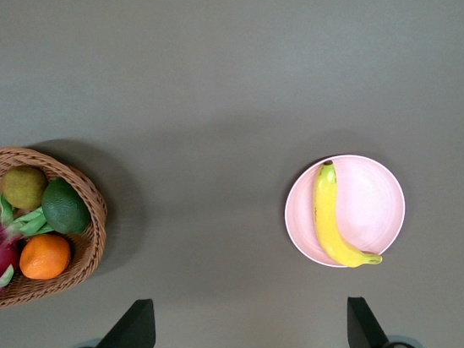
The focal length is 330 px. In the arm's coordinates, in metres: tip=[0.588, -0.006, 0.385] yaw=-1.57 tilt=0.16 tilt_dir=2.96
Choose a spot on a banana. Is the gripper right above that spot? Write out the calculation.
Banana: at (350, 257)
Going straight down, the gripper lands at: (270, 158)
Gap right in the picture ~ 0.133 m
Gap up in the picture ~ -0.162 m
Picture right, in the arm's axes = (cos(yaw), sin(yaw)) = (cos(-1.57), sin(-1.57)) = (0.001, -1.000)
Picture up, in the arm's axes = (-sin(yaw), cos(yaw)) = (1.000, 0.001)
Move = gap right * picture right + gap up * picture up = 0.133 * (0.001, -1.000) + (-0.162) * (1.000, 0.001) = (-0.162, -0.133) m
New position = tip + move = (0.588, -0.006) + (-0.162, -0.133) = (0.426, -0.139) m
Length of the move = sqrt((-0.162)**2 + (-0.133)**2) = 0.210 m
Lined up (within 0.02 m)? 0.210 >= 0.02, so no
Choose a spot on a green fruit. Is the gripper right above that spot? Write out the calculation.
Green fruit: at (66, 213)
Going straight down, the gripper lands at: (270, 158)
Gap right in the picture ~ -0.302 m
Gap up in the picture ~ -0.067 m
Picture right, in the arm's axes = (cos(yaw), sin(yaw)) = (cos(-1.57), sin(-1.57)) = (0.001, -1.000)
Picture up, in the arm's axes = (-sin(yaw), cos(yaw)) = (1.000, 0.001)
Move = gap right * picture right + gap up * picture up = -0.302 * (0.001, -1.000) + (-0.067) * (1.000, 0.001) = (-0.067, 0.302) m
New position = tip + move = (0.588, -0.006) + (-0.067, 0.302) = (0.521, 0.296) m
Length of the move = sqrt((-0.067)**2 + 0.302**2) = 0.309 m
Lined up (within 0.02 m)? 0.309 >= 0.02, so no
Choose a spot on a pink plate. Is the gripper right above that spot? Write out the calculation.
Pink plate: at (370, 204)
Going straight down, the gripper lands at: (270, 158)
Gap right in the picture ~ 0.170 m
Gap up in the picture ~ -0.081 m
Picture right, in the arm's axes = (cos(yaw), sin(yaw)) = (cos(-1.57), sin(-1.57)) = (0.001, -1.000)
Picture up, in the arm's axes = (-sin(yaw), cos(yaw)) = (1.000, 0.001)
Move = gap right * picture right + gap up * picture up = 0.170 * (0.001, -1.000) + (-0.081) * (1.000, 0.001) = (-0.081, -0.170) m
New position = tip + move = (0.588, -0.006) + (-0.081, -0.170) = (0.507, -0.176) m
Length of the move = sqrt((-0.081)**2 + (-0.170)**2) = 0.188 m
Lined up (within 0.02 m)? 0.188 >= 0.02, so no
